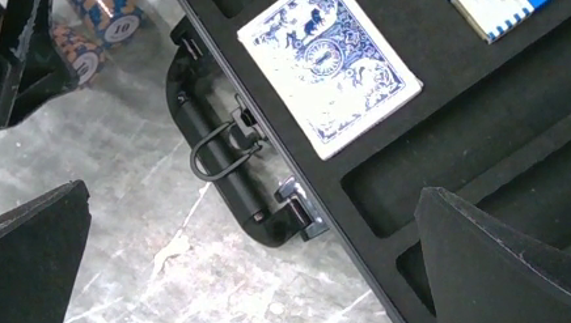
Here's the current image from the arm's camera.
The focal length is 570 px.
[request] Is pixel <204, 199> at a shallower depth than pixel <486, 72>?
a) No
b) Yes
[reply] a
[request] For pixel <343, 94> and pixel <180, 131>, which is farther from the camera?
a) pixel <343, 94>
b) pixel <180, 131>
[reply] b
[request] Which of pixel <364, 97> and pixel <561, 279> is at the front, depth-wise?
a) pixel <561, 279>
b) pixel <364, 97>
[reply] a
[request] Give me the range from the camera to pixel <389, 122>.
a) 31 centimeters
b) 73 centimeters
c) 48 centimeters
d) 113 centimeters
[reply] a
